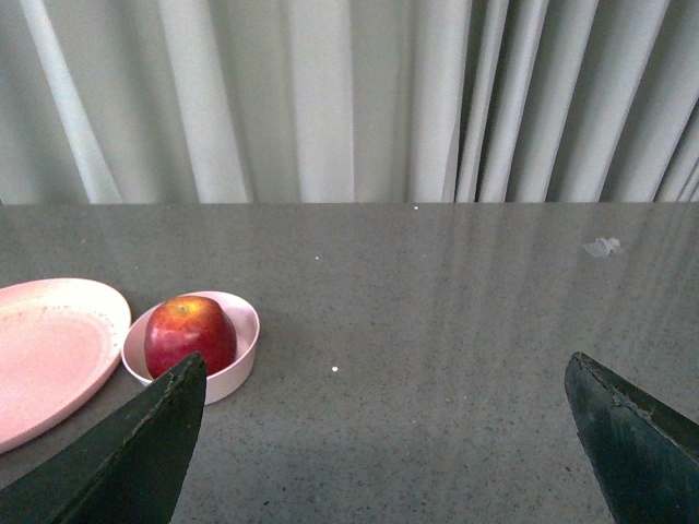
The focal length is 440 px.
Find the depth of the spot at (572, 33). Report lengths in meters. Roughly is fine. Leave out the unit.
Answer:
0.56
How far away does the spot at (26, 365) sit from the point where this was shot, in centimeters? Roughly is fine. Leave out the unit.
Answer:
41
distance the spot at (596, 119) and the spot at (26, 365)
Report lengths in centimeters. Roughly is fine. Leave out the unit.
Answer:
78
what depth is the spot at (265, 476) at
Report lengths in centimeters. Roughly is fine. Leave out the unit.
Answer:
32
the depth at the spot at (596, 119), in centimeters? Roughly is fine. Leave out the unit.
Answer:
64
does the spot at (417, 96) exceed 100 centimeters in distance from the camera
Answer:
no
